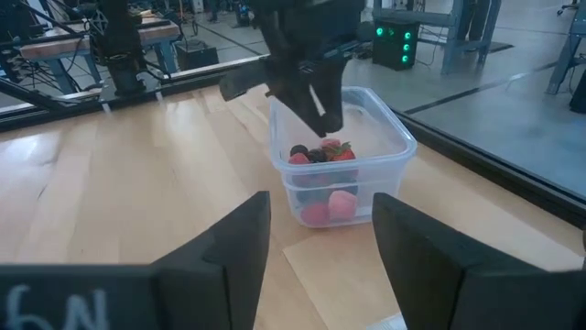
Input: Which way is the box at (381, 140), left or right of the gripper jaws?
Output: right
Input: Depth reading at the box at (381, 140) in inches?
Output: 12.7 inches
